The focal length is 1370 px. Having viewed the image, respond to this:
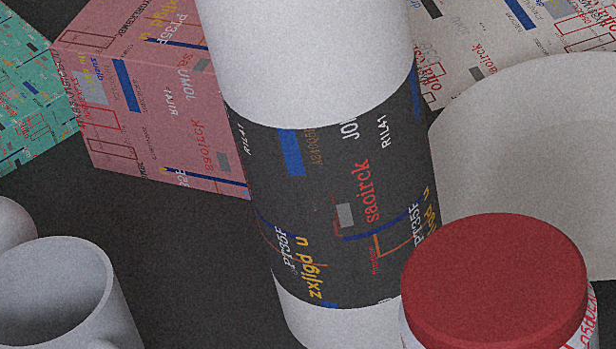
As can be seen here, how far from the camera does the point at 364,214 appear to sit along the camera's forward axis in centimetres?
61.4

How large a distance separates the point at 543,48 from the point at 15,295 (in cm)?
35.3

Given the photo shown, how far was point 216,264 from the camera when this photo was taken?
0.75 m

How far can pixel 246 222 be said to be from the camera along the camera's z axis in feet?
2.52

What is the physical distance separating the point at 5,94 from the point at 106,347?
27.5 cm

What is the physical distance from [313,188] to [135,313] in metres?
0.17

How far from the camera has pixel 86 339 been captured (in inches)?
24.55

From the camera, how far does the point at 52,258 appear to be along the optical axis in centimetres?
67.4

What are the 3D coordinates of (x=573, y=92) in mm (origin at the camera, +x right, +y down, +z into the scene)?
(151, -46, 782)

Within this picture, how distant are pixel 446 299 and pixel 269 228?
148 mm

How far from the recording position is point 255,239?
758 mm

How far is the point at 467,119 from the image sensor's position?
2.536 feet

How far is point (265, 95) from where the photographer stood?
0.57 m

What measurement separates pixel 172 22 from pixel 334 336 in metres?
0.20

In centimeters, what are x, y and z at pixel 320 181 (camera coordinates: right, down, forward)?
(0.6, 0.3, 59.8)

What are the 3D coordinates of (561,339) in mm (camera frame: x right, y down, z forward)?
(92, 60, 500)

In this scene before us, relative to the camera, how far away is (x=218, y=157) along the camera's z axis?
0.77 m
